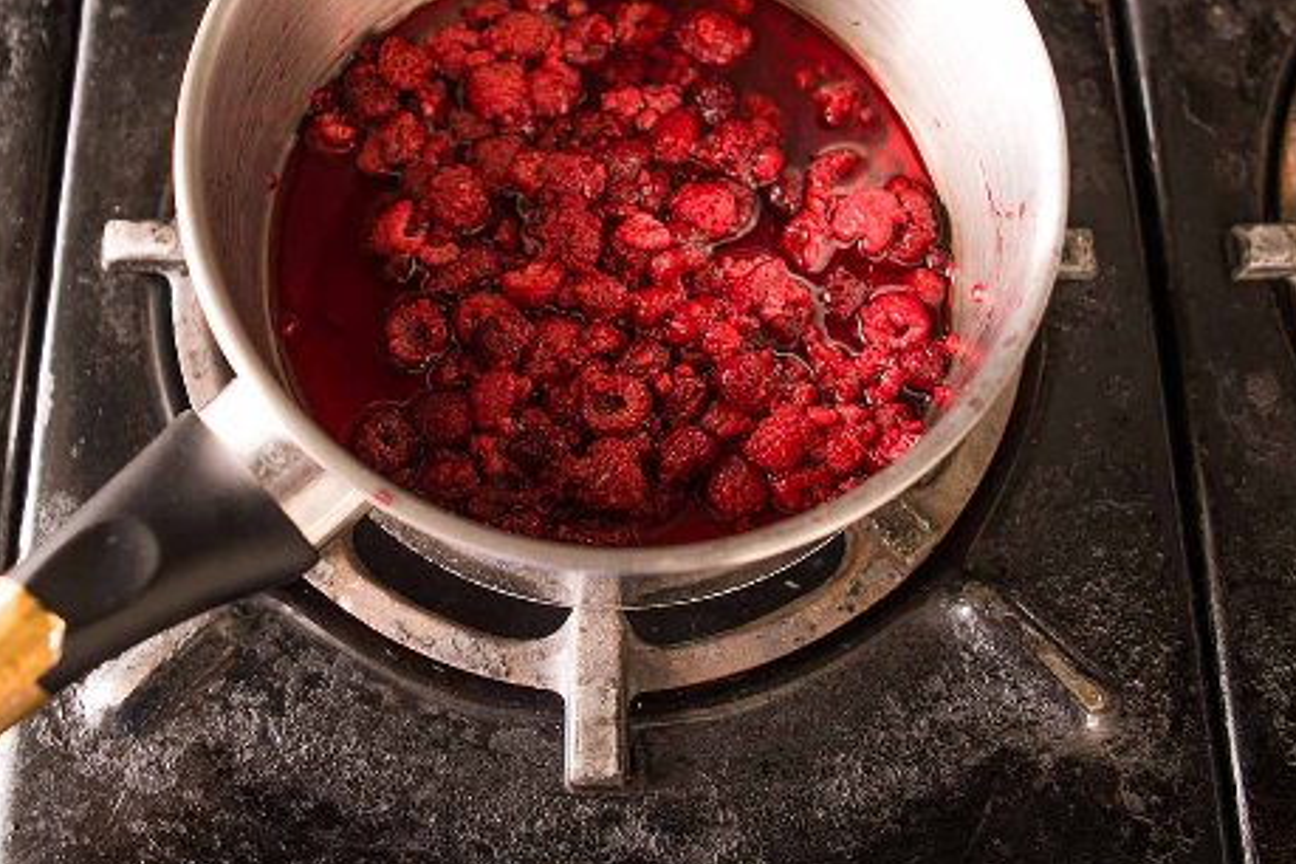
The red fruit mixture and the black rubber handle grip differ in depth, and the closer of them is the black rubber handle grip.
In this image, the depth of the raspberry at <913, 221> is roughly 540 millimeters.
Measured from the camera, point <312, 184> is 548 millimeters away.
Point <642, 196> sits 542 millimeters from the camera.
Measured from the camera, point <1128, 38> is 563 millimeters away.
